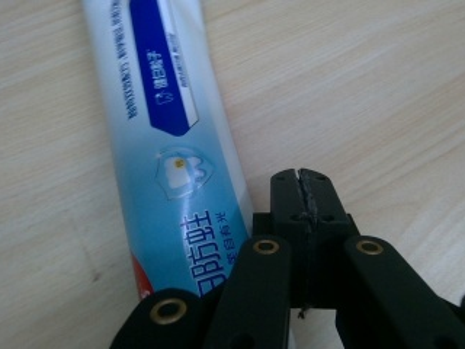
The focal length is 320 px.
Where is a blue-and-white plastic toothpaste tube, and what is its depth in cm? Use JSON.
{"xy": [185, 202], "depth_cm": 10.0}
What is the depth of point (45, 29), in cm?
13.6
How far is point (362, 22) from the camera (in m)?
0.161
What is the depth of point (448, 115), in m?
0.149
